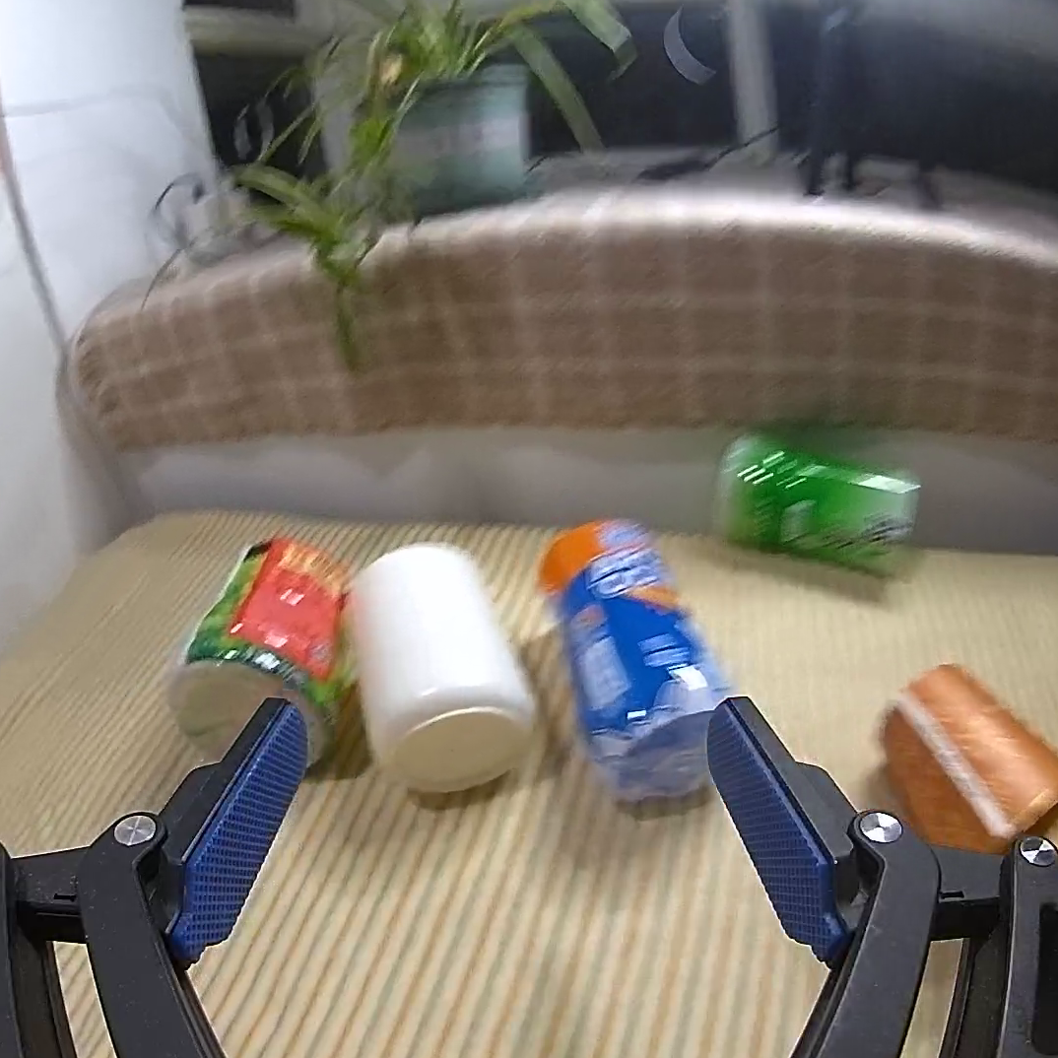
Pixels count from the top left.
**What is the real-world size of the white cup at its longest? No need to be exact.**
11 cm.

**What's the depth of the green can at x=784, y=497 in this frame? No need to be exact.**
32 cm.

**What's the grasp width for the white cup? No need to be exact.**
7 cm.

